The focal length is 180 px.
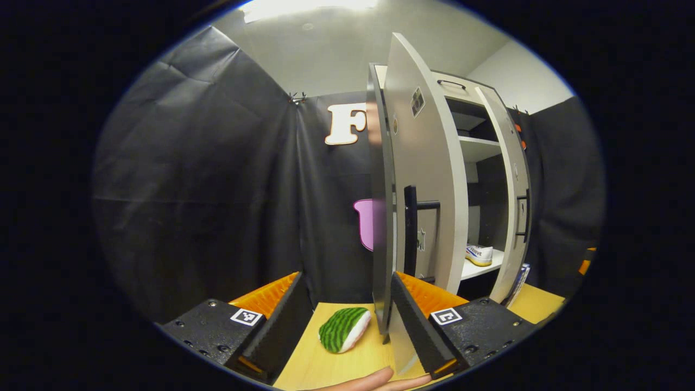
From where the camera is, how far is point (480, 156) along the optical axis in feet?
1.73

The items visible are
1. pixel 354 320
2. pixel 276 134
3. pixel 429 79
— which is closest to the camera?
pixel 429 79

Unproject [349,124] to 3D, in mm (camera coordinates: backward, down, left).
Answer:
(-855, -445, -14)

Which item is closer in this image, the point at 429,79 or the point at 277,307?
the point at 277,307

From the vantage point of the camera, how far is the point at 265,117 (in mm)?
604

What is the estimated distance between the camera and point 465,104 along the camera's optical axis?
415 mm

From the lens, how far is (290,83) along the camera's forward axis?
89.1 cm

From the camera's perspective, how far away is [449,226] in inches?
5.57

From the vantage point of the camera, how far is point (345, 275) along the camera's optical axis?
86.4cm

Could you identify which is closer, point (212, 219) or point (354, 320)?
point (212, 219)

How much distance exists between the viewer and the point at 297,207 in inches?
34.25

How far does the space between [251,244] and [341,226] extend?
462mm

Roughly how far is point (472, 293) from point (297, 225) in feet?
2.97

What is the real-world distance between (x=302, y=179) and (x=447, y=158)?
2.679 feet

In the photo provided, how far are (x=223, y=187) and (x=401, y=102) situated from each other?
0.51 metres

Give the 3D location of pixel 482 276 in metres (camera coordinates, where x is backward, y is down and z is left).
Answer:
(-0.521, 0.408, -0.614)

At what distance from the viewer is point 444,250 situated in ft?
0.48

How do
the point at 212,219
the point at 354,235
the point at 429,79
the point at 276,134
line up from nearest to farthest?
the point at 429,79, the point at 212,219, the point at 276,134, the point at 354,235

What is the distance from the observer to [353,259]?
86.2 cm

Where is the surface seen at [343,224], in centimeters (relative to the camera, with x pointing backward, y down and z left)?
(-87.0, 15.8, 1.7)

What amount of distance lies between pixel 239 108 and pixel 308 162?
50.1cm

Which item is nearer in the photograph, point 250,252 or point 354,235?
point 250,252

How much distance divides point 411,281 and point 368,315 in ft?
1.90
